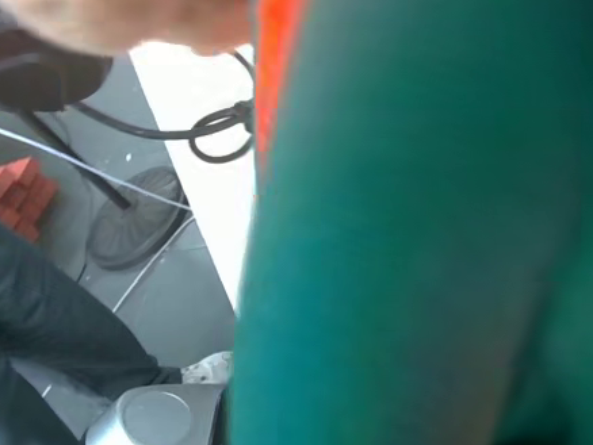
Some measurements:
(1) Estimate depth: the surface at 10,268. Give it in centimetres.
Solution: about 71.4cm
(2) does the surface at 385,89 sit further than 10cm away from the lens
Solution: nope
(3) Find the depth of the surface at 248,352. Give it in centimetres.
Solution: about 6.0cm
(4) Tell me the distance between the camera and the surface at 504,187. Give it in centimetres.
Solution: about 5.0cm
(5) Need to know if the surface at 532,253 is further from the camera than the surface at 132,378.
Solution: nope
